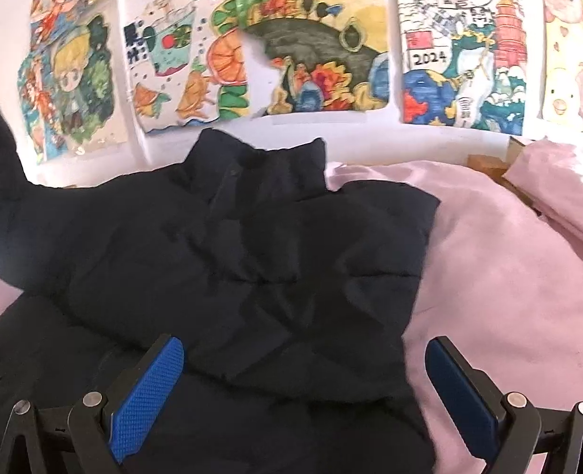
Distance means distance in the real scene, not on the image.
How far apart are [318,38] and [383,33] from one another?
114 millimetres

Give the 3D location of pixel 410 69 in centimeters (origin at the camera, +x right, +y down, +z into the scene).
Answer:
(20.5, -30.0, 42.2)

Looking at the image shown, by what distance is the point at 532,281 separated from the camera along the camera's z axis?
0.187 m

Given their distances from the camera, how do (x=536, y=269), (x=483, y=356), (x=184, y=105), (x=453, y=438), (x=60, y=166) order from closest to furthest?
(x=453, y=438), (x=483, y=356), (x=536, y=269), (x=184, y=105), (x=60, y=166)

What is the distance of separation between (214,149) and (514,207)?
0.424m

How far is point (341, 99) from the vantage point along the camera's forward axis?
484 millimetres

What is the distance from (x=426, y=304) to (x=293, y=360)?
0.409 ft

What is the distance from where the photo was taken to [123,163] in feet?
2.087

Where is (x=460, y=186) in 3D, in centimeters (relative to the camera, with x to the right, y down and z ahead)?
(21.9, -6.8, 33.1)

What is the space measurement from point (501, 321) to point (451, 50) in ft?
1.520

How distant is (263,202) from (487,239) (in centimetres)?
28.0

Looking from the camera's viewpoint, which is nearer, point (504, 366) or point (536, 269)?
point (504, 366)

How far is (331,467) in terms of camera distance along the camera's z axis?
145 mm

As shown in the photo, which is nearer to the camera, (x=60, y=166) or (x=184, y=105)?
(x=184, y=105)

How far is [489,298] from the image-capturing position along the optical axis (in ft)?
0.652

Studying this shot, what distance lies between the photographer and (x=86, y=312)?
0.245m

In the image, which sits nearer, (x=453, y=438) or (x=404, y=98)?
(x=453, y=438)

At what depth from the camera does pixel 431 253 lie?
0.872 ft

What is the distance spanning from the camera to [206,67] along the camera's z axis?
0.479 metres

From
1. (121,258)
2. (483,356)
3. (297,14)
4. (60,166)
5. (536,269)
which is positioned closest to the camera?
(483,356)

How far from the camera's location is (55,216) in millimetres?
373

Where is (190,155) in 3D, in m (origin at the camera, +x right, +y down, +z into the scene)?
(-0.158, -0.128, 0.424)

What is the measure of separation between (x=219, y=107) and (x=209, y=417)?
0.525 metres
